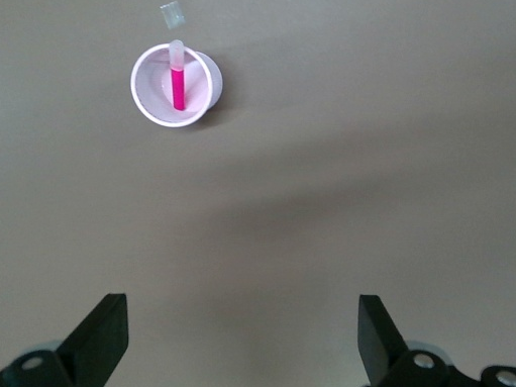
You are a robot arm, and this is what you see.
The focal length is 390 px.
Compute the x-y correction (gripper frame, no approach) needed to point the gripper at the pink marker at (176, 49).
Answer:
left 8.9 cm, up 15.0 cm
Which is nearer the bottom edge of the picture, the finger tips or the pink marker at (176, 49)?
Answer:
the finger tips
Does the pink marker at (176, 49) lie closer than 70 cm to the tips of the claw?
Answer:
yes
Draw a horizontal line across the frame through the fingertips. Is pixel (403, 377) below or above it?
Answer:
below
